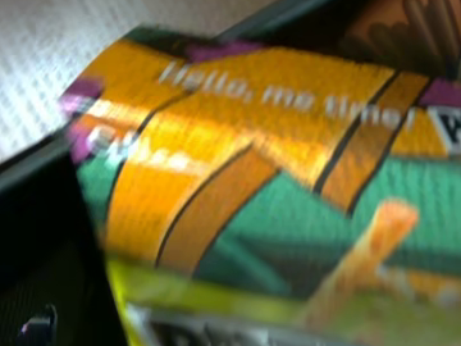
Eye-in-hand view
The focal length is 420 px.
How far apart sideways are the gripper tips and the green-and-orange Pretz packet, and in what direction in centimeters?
Right by 1.4cm.

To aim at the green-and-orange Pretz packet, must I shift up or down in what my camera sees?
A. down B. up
B

